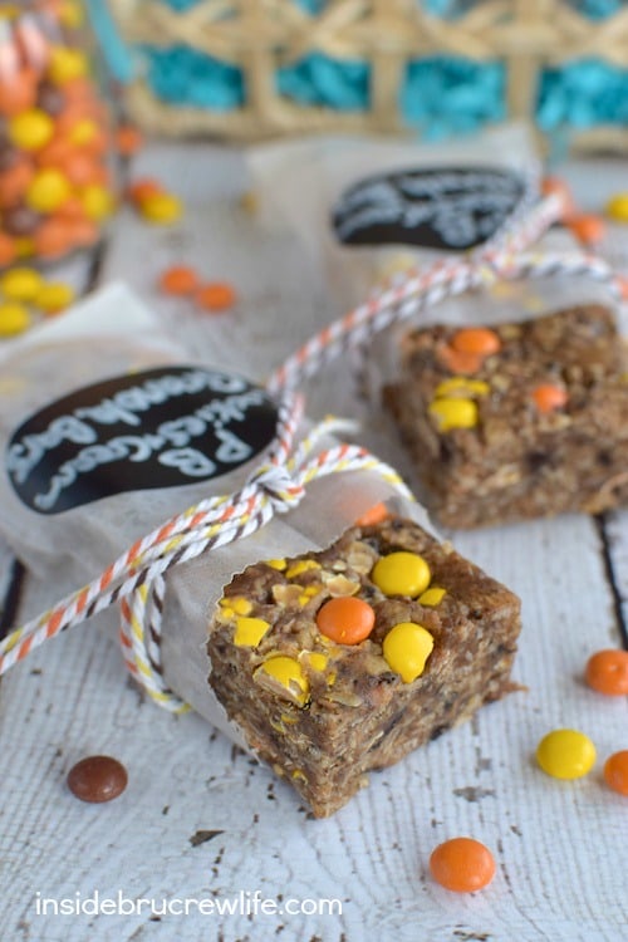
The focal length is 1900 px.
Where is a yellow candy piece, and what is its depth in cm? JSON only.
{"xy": [407, 649], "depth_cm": 33.5}
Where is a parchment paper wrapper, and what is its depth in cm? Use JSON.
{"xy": [347, 163], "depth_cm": 47.4}
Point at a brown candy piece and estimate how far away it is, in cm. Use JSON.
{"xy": [97, 779], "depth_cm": 34.7}
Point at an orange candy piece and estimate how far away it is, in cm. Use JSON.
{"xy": [462, 864], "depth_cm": 33.1}
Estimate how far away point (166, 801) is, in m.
0.348
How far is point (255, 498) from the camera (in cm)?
35.6
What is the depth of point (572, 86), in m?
0.501
